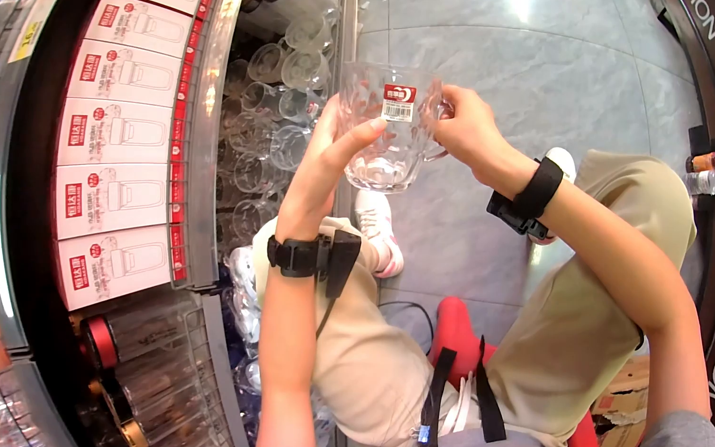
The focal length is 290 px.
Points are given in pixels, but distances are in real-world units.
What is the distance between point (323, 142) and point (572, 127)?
770 mm

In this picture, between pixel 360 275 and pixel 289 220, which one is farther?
pixel 360 275

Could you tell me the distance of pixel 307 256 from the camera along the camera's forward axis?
10.53 inches

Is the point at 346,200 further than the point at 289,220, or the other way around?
the point at 346,200

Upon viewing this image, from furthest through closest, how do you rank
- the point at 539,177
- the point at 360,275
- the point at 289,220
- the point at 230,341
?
the point at 230,341, the point at 360,275, the point at 289,220, the point at 539,177

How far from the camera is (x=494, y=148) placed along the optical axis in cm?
21.5

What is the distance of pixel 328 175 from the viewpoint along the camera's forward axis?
23.1cm

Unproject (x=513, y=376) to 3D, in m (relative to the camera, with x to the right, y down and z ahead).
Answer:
(0.217, 0.204, 0.317)

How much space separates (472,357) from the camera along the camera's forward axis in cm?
50.5

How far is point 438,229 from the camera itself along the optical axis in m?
0.80

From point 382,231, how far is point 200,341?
0.51 meters

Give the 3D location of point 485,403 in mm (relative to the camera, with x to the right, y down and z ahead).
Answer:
(192, 261, 341)

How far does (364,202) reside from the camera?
2.703 feet

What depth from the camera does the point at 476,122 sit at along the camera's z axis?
0.23m

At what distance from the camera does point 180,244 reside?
1.219 feet

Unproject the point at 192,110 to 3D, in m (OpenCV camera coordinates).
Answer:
(-0.246, -0.178, 0.366)

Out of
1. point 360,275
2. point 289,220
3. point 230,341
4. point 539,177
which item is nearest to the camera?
point 539,177

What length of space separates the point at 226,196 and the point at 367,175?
58.5 cm

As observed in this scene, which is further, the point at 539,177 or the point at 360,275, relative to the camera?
the point at 360,275

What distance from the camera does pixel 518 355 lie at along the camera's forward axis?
13.19 inches

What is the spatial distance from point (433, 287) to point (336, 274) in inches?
22.79

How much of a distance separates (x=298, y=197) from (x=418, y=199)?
0.62 m

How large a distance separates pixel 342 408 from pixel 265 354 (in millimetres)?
151
